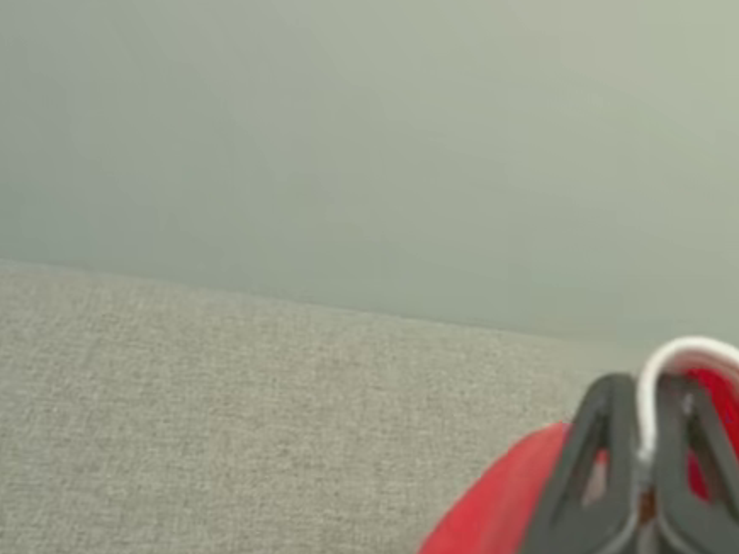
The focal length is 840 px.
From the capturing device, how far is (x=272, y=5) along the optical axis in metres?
0.538

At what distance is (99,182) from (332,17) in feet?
0.625

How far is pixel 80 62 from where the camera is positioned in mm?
562

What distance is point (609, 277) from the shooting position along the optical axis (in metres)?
0.663

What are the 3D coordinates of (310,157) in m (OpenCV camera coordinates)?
(-0.036, -0.079, 0.600)

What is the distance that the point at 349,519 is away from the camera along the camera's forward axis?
0.239 m

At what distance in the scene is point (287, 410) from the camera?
0.895 ft

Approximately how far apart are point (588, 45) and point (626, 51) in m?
0.027

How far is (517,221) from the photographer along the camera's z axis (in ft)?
2.066

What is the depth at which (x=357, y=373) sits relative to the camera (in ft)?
0.976

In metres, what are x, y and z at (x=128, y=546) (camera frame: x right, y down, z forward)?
(-0.058, 0.067, 0.222)

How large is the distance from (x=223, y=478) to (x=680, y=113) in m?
0.451

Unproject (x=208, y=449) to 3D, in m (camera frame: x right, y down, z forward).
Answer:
(-0.044, 0.049, 0.253)

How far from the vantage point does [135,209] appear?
0.625 metres

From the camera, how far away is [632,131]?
584 millimetres

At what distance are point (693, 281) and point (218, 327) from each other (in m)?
0.479

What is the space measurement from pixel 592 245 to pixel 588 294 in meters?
0.050
